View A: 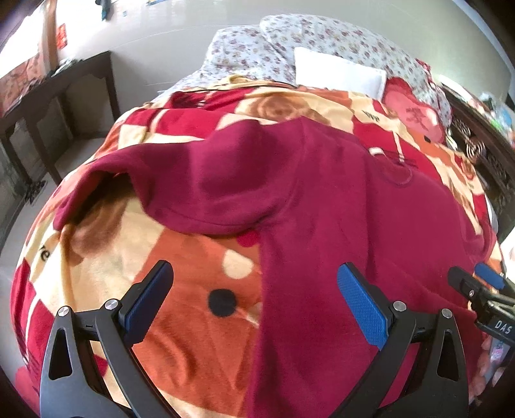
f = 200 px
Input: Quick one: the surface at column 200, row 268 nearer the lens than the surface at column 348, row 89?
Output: yep
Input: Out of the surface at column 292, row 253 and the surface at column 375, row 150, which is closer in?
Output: surface at column 292, row 253
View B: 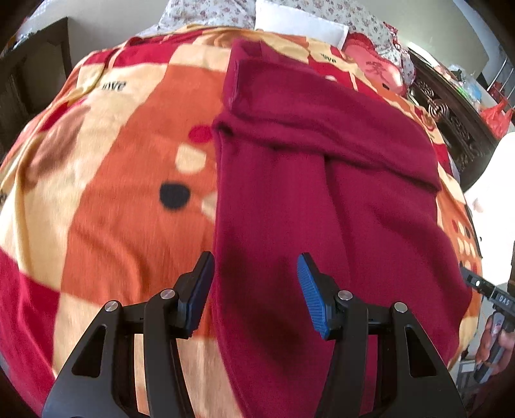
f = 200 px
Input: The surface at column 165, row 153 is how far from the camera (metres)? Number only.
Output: 0.173
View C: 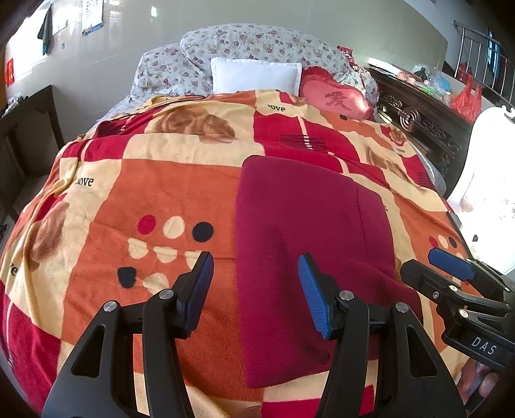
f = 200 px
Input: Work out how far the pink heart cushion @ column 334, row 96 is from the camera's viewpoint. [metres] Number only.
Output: 0.758
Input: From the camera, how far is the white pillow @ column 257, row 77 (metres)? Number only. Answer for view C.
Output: 0.695
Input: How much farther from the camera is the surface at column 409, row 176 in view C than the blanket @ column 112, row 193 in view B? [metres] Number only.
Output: 0.334
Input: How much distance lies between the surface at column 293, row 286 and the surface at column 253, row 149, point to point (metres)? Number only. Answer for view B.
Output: 0.128
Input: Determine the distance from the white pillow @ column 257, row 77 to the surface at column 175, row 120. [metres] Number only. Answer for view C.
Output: 0.511
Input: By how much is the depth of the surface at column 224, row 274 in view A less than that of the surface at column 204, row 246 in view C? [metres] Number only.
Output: 0.051
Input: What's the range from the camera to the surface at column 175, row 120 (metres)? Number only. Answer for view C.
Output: 0.382
